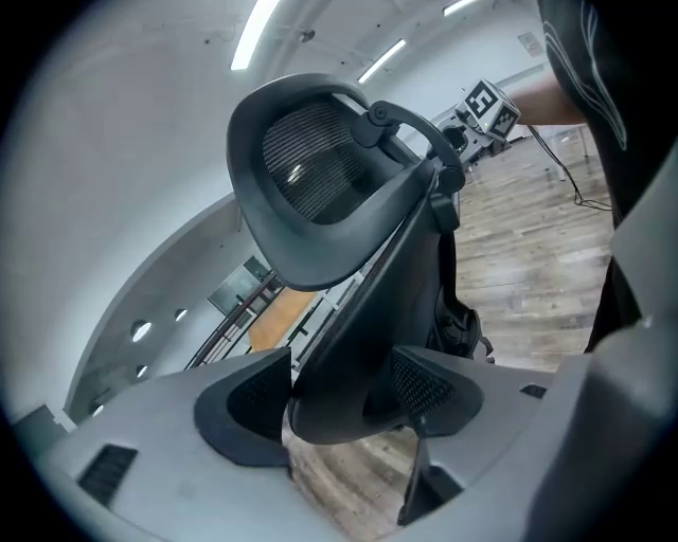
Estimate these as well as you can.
Input: Camera-to-point (467, 281) range?
Output: 120 cm
Input: Answer this for the image: point (231, 237) closer to the camera than point (476, 174)? Yes or no?
Output: No
Input: what's the real distance point (254, 262) to point (226, 301)
Output: 214 cm
Input: Is distance camera to point (254, 262) smaller than 1000 cm? Yes or no?
Output: Yes
Input: Work out how far point (195, 308) is from the camera's viewpoint.
Output: 518 cm
